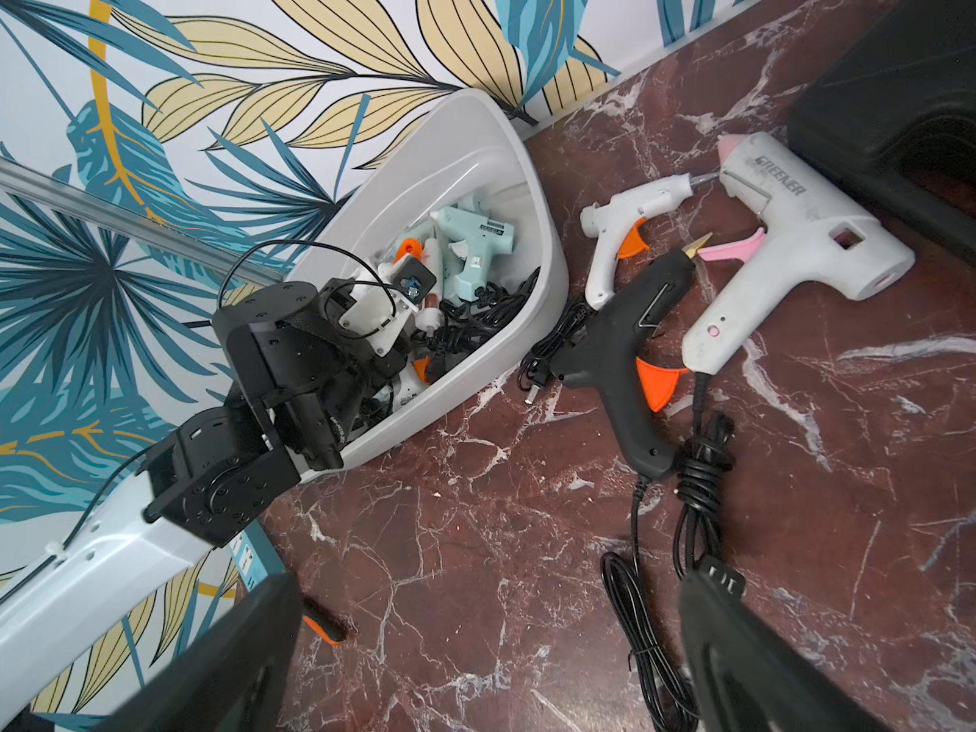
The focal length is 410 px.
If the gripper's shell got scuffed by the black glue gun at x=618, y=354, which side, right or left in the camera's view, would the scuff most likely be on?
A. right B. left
A
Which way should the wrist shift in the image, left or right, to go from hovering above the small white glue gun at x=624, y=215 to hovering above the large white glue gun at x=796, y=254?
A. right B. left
A
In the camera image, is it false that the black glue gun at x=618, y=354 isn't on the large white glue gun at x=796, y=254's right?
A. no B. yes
A
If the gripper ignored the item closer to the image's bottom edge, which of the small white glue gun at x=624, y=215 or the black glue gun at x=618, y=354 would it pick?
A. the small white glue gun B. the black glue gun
A
